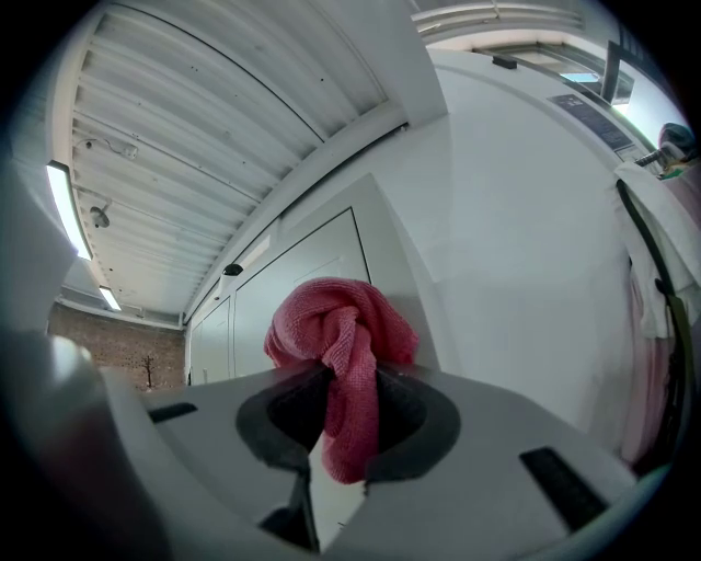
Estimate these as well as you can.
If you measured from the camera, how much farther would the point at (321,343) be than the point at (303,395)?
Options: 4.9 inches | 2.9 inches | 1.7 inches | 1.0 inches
1.0 inches
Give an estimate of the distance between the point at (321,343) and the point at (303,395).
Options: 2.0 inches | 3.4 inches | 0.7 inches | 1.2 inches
1.2 inches
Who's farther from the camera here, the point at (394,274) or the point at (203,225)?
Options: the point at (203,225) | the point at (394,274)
the point at (203,225)
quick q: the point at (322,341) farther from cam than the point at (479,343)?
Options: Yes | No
No
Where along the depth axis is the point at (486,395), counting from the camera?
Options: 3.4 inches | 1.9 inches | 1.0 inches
1.9 inches
